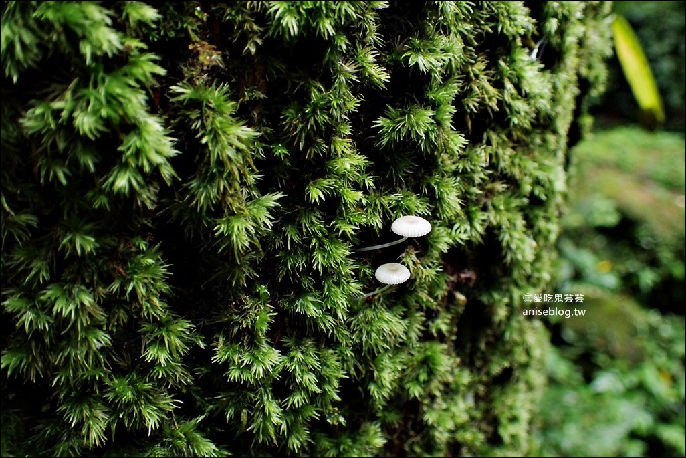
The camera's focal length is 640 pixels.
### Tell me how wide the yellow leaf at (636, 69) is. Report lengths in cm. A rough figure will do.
2 cm

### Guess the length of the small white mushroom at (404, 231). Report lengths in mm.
21 mm

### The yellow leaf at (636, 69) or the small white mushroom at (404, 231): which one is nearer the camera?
the small white mushroom

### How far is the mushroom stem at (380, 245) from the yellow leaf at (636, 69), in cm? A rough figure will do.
35 cm

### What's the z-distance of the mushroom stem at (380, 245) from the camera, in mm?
174 mm

